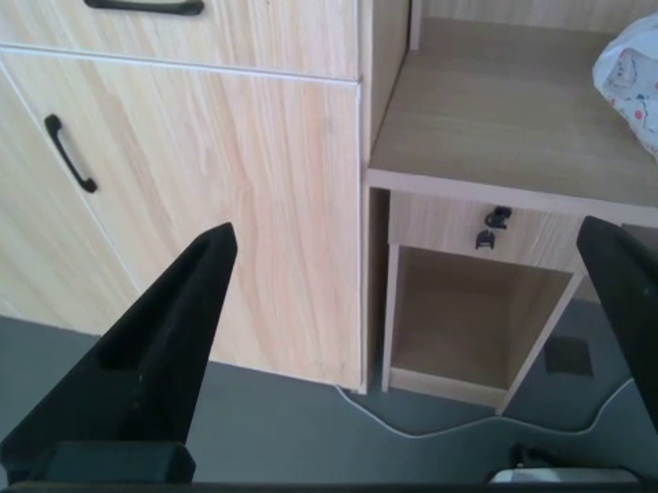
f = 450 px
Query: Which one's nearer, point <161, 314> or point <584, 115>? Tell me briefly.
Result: Between point <161, 314> and point <584, 115>, the lens is nearest to point <161, 314>.
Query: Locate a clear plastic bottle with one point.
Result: I'd need a view that shows the clear plastic bottle, and this one doesn't.
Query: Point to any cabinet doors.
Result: <199, 206>
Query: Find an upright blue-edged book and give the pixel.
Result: I'd need a view that shows the upright blue-edged book, and this one doesn't.
